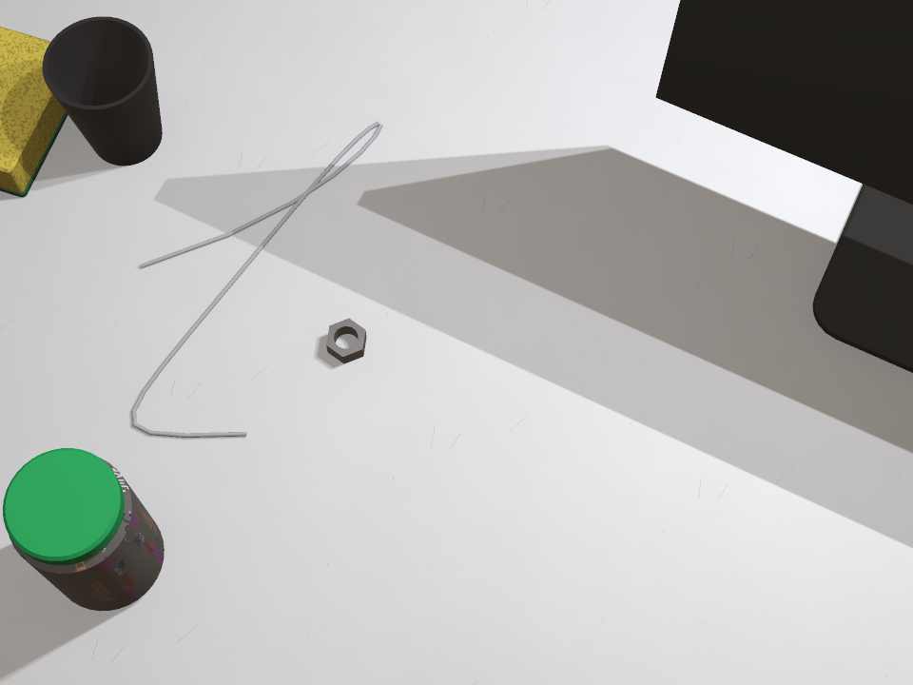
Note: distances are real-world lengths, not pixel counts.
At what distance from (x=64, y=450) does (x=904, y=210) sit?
2.014 feet

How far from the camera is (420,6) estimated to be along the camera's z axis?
110.3 cm

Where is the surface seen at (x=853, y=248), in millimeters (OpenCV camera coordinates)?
(286, -68, 1012)

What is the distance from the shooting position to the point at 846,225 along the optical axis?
3.349 ft

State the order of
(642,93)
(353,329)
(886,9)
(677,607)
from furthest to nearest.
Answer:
(642,93) > (353,329) > (677,607) > (886,9)

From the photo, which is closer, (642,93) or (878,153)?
(878,153)

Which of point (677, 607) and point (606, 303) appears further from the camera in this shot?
point (606, 303)

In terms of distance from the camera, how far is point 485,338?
0.99 metres

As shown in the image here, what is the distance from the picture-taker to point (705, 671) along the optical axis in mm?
905

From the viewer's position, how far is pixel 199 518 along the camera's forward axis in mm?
942

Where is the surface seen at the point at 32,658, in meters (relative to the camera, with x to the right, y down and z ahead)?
(-0.273, 0.204, 0.905)

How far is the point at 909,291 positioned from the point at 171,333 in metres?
0.53

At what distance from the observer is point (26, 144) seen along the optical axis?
1008 mm

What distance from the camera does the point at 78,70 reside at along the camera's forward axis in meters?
1.01

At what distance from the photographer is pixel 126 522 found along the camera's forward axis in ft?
2.71

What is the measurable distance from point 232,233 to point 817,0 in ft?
1.45

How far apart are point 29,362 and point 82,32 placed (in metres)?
0.23
